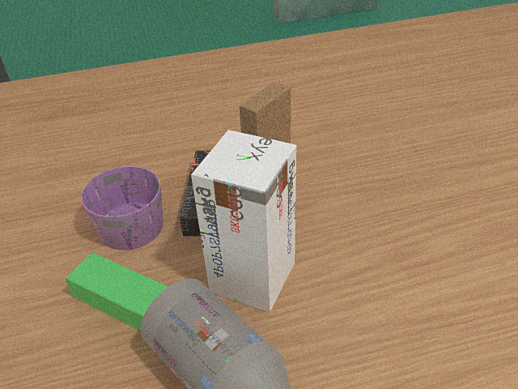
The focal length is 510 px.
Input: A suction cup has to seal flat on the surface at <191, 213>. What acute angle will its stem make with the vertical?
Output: 2 degrees
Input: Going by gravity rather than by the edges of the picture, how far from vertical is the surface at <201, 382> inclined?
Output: 32 degrees
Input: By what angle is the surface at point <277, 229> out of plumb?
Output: 0 degrees
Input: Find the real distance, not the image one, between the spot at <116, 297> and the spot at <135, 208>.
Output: 5 inches
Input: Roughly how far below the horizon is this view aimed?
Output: 41 degrees
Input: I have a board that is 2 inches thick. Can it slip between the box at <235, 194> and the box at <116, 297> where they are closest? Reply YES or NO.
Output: NO
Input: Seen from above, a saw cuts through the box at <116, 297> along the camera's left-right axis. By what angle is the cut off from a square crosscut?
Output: 59 degrees
